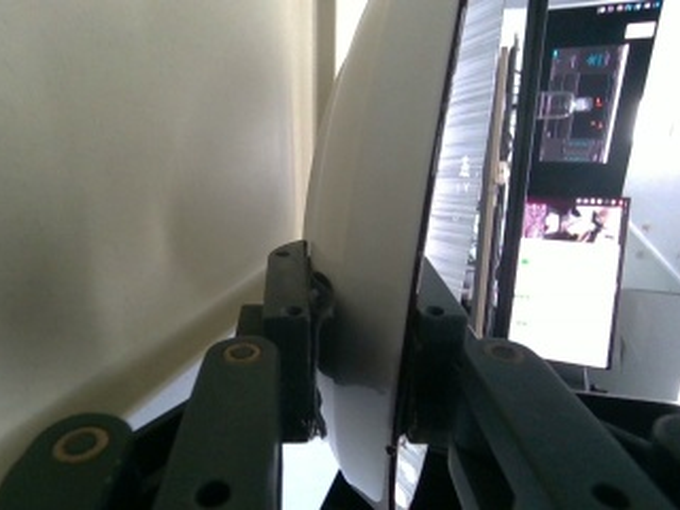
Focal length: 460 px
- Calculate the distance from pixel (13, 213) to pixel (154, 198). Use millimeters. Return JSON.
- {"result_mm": 45}
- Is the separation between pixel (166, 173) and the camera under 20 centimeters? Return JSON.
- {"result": true}
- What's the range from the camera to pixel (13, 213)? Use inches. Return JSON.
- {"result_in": 3.9}
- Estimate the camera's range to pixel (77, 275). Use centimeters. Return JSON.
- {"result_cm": 11.6}
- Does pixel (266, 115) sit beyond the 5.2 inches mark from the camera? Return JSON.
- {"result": true}
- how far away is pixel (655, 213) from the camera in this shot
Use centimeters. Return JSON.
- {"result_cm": 266.0}
